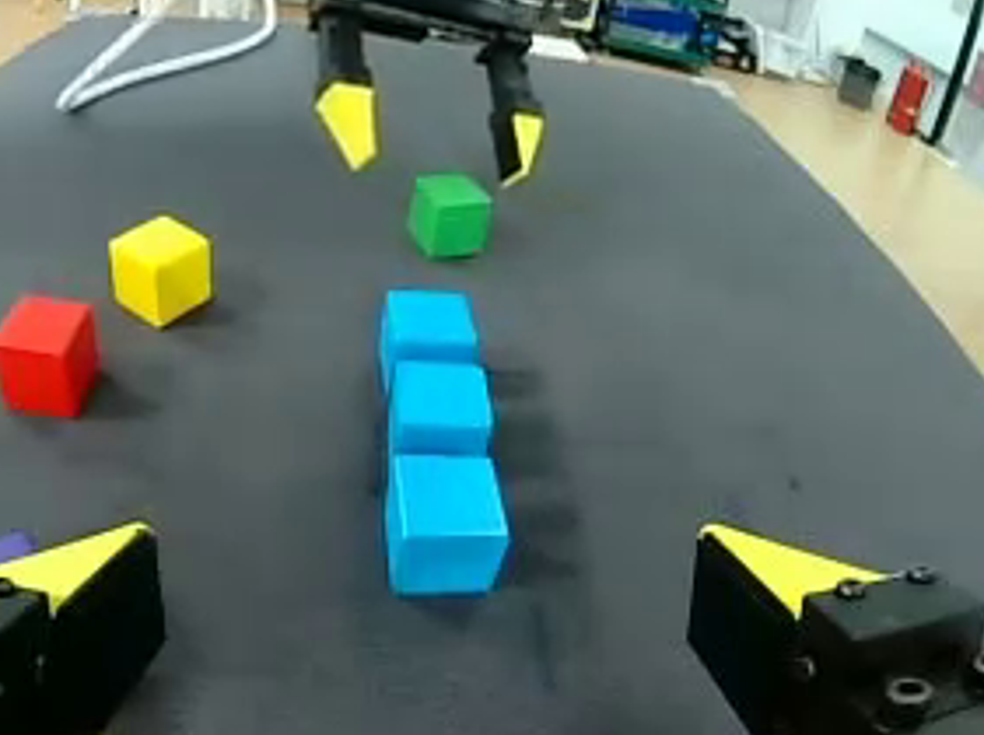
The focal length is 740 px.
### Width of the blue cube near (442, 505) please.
3.2 cm

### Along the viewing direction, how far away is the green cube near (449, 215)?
35.4 cm

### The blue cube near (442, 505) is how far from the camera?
19.7 cm

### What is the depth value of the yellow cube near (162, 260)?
27.3 cm

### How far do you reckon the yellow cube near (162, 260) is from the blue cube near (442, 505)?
15.1 cm

